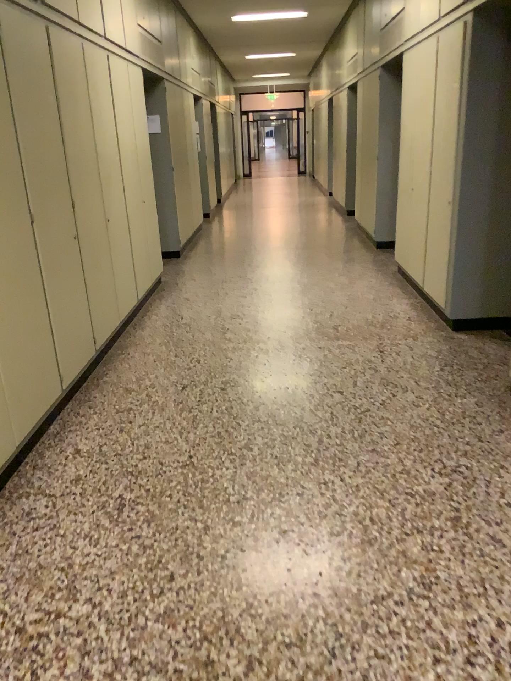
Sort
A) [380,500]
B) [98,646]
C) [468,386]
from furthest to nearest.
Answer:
[468,386] → [380,500] → [98,646]

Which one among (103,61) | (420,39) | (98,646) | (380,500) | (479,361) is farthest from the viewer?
(420,39)

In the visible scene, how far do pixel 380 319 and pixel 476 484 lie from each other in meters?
2.35

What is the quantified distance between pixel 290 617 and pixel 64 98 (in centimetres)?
304

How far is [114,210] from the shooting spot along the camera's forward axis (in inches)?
171

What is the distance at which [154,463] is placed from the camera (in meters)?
2.78

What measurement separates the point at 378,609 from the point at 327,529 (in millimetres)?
428

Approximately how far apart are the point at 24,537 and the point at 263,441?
1204 millimetres

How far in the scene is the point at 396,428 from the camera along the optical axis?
3000 millimetres

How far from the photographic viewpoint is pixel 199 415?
3.24 m

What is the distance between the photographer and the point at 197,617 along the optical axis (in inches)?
73.9

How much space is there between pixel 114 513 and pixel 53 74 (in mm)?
2446

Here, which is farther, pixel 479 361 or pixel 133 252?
pixel 133 252

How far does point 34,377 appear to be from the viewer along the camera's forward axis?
2.86m

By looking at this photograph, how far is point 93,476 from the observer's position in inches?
106

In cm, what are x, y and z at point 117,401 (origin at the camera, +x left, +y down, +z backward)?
(84, 42, -346)

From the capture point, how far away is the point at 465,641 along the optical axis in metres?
1.74

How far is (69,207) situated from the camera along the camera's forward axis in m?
3.41

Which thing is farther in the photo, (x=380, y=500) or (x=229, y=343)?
(x=229, y=343)

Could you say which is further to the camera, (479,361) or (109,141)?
(109,141)

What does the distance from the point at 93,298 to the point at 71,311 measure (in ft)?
1.38

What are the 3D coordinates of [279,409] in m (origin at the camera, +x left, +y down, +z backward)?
(-0.15, 0.44, -3.26)

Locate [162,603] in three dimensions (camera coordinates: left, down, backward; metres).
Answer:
(0.32, 0.93, -1.93)
